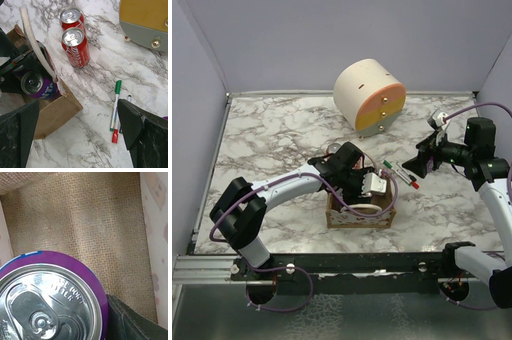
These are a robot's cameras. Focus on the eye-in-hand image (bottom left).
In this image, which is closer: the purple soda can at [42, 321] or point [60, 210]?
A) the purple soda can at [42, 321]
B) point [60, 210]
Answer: A
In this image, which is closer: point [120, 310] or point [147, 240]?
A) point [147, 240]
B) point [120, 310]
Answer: B
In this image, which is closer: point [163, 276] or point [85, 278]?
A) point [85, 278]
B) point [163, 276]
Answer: A
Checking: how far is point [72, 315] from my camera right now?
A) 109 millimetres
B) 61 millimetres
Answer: A
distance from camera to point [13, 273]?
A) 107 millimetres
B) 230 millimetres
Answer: A
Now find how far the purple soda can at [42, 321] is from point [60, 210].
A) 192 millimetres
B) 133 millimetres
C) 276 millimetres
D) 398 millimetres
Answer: B
